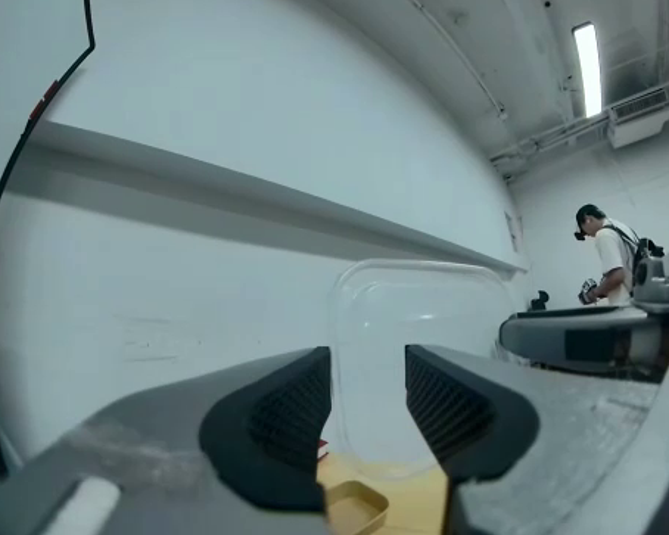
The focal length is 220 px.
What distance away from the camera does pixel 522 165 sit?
2400 mm

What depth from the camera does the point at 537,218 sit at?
2.470m

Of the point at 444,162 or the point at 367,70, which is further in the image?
the point at 444,162

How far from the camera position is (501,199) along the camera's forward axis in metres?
2.289

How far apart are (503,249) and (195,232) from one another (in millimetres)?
2451

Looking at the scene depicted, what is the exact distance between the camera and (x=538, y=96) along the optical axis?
4.640ft

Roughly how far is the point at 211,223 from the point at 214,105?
0.353 metres

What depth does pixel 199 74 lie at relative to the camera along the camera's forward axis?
1.591ft

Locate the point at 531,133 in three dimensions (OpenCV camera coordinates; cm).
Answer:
(266.7, -176.8, 196.8)

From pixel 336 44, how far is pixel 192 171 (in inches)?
44.33

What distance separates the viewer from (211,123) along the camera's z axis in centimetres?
50.9

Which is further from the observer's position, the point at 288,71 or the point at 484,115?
the point at 484,115

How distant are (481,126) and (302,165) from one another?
2.501 metres

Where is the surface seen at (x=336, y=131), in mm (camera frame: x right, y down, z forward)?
(-2, -535, 779)

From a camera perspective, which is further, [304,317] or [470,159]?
[470,159]

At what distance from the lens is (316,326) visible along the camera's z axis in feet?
2.594

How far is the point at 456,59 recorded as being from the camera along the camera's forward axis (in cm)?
120.7
